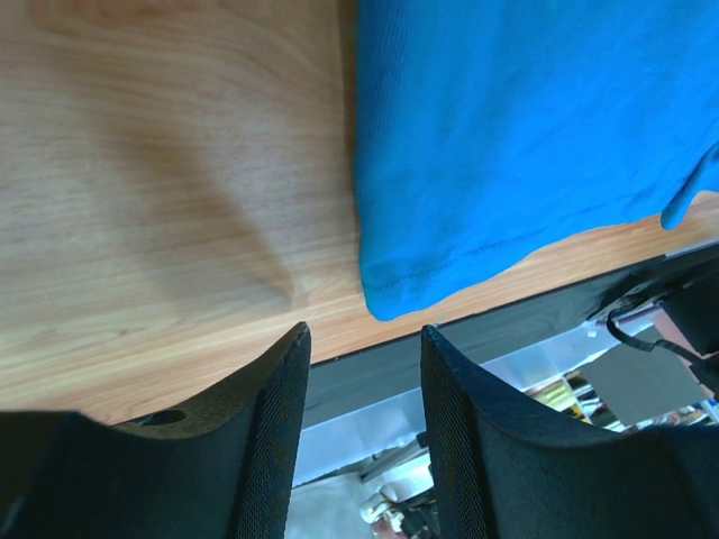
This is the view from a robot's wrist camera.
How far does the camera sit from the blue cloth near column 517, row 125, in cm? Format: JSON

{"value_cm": 10.3}

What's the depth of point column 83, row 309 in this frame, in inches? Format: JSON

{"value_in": 4.2}

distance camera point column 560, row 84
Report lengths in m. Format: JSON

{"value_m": 0.098}

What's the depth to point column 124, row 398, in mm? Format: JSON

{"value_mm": 162}

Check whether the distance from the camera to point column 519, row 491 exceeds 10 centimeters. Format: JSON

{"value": false}

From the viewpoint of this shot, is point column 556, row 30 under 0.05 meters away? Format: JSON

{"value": false}

